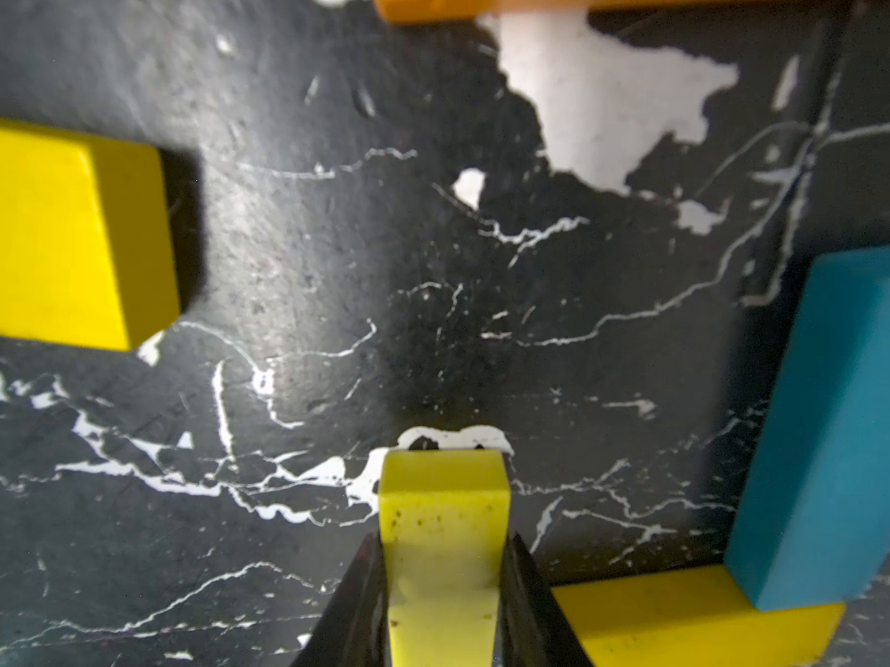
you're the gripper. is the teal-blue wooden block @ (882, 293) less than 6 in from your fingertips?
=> Yes
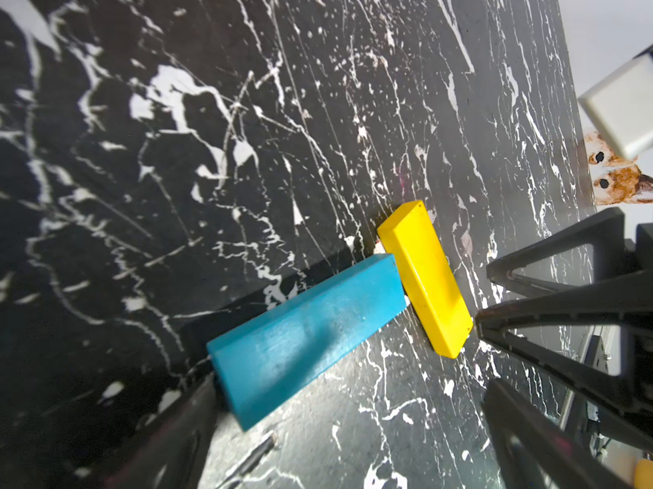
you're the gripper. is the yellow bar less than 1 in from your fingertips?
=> No
